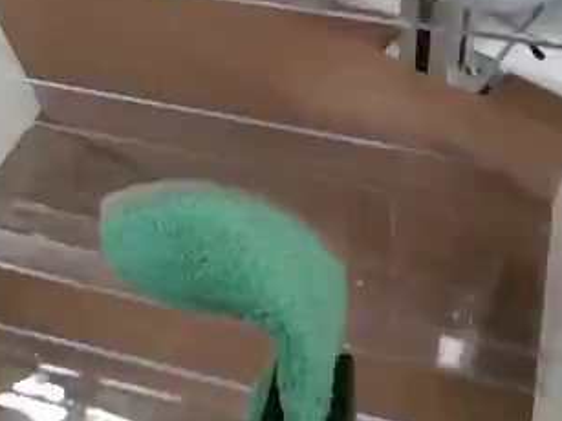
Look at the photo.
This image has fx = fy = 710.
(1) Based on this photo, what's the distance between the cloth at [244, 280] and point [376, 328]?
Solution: roughly 24.5 centimeters
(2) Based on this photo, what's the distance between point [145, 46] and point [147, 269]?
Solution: roughly 38.9 centimeters
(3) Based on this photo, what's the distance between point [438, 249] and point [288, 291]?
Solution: roughly 27.2 centimeters
